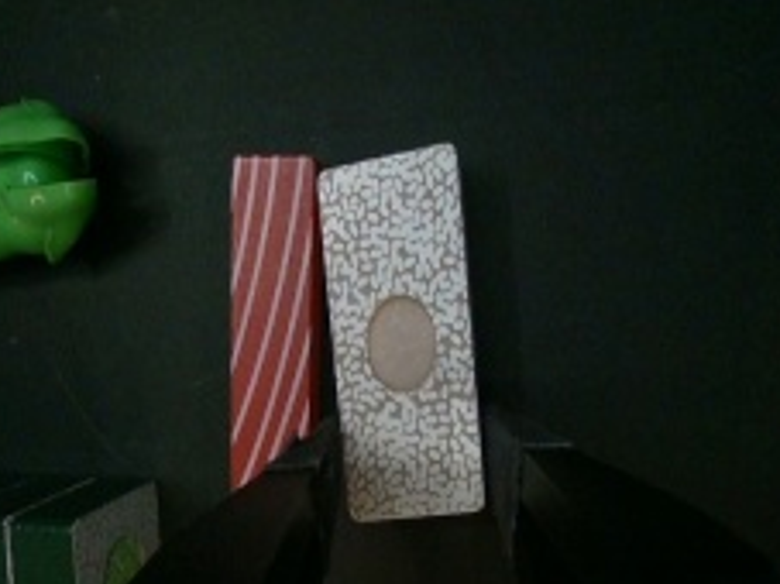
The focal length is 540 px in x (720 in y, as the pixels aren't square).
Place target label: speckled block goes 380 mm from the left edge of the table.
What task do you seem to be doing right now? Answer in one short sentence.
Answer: I seem to be gripping or lining up to grip a white speckled block beside a red striped one.
Can I get the width of the small white speckled rice block located at [400, 334]?
Answer: Approximately 35mm
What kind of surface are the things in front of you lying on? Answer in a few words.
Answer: A plain, dark surface
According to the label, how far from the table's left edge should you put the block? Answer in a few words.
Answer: 380 mm
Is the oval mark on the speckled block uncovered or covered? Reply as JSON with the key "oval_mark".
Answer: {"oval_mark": "uncovered"}
